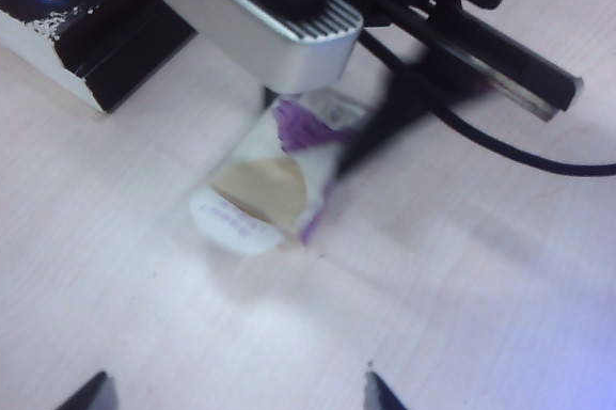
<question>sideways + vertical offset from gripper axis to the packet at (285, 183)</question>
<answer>right by 9 mm; down by 29 mm</answer>
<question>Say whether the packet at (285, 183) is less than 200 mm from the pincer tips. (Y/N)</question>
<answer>Y</answer>
